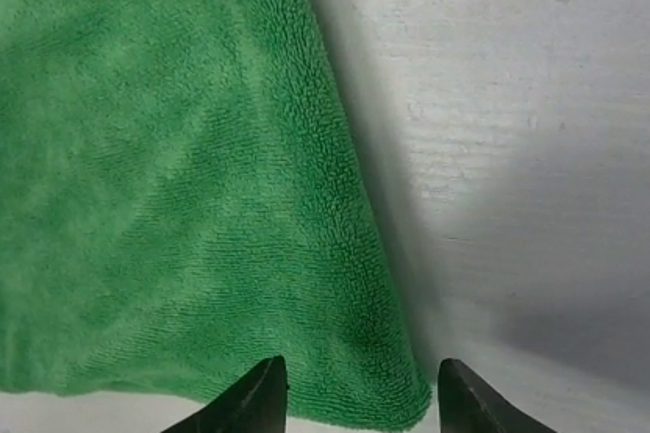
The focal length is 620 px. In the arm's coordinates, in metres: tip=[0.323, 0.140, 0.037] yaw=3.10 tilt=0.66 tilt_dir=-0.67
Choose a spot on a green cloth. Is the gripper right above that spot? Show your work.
Green cloth: pixel (107, 155)
Spot straight below the gripper: (401, 334)
Gap right in the picture ≈ -0.101 m
Gap up in the picture ≈ 0.034 m
Picture right, in the arm's axes = (cos(yaw), sin(yaw)) = (cos(3.10), sin(3.10)) = (-0.999, 0.042)
Picture up, in the arm's axes = (-sin(yaw), cos(yaw)) = (-0.042, -0.999)
Move = gap right * picture right + gap up * picture up = -0.101 * (-0.999, 0.042) + 0.034 * (-0.042, -0.999) = (0.099, -0.038) m
New position = tip + move = (0.323, 0.140) + (0.099, -0.038) = (0.422, 0.102) m
Distance to move = sqrt(0.099^2 + (-0.038)^2) = 0.106 m
Lined up (within 0.02 m)? 0.106 >= 0.02, so no
